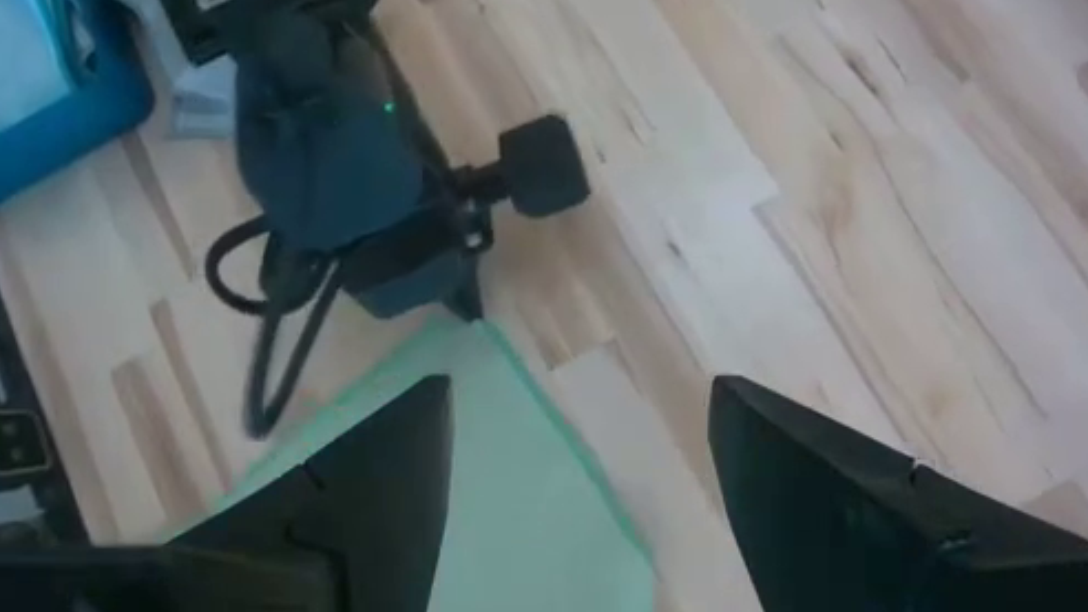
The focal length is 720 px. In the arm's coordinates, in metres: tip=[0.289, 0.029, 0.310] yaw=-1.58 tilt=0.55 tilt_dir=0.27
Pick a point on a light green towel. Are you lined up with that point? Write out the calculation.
Light green towel: at (542, 591)
Where the gripper would land: (623, 402)
Offset right in the image ≈ -0.048 m
Offset up in the image ≈ -0.108 m
Image right, in the arm's axes = (cos(yaw), sin(yaw)) = (cos(-1.58), sin(-1.58)) = (-0.009, -1.000)
Image up, in the arm's axes = (-sin(yaw), cos(yaw)) = (1.000, -0.009)
Move = offset right * image right + offset up * image up = -0.048 * (-0.009, -1.000) + (-0.108) * (1.000, -0.009) = (-0.108, 0.049) m
Goal = tip + move = (0.289, 0.029) + (-0.108, 0.049) = (0.181, 0.078) m
Length of the move = sqrt((-0.108)^2 + 0.049^2) = 0.119 m
Lined up (within 0.02 m)? 0.119 >= 0.02, so no
